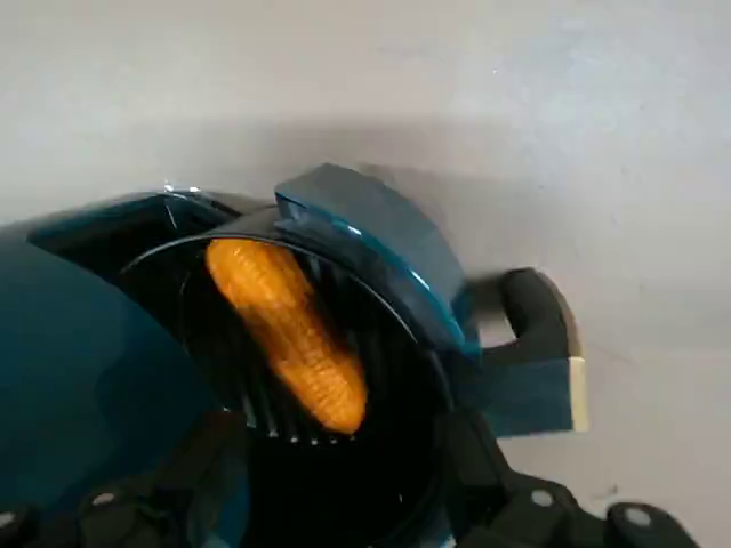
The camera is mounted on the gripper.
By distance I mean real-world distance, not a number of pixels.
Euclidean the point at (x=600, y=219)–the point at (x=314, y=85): 0.19 m
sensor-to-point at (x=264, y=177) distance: 0.30 m
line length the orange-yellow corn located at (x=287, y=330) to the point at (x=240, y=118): 0.15 m
